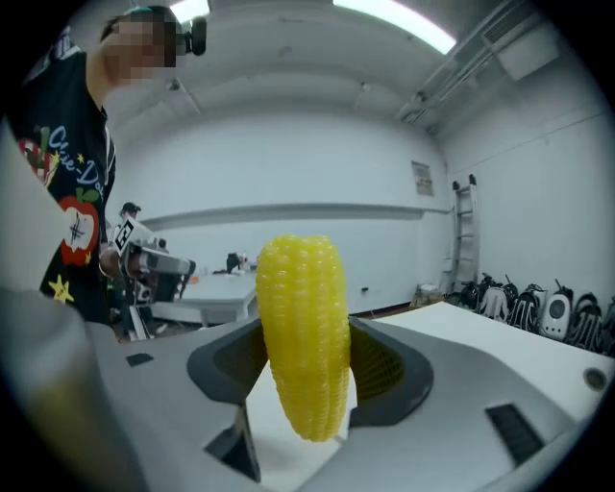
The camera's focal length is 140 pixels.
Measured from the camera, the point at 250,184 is 1.53 meters away.
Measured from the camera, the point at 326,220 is 1.72 meters away.
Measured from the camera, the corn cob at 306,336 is 0.07 meters away.
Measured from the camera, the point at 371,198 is 1.69 meters away.
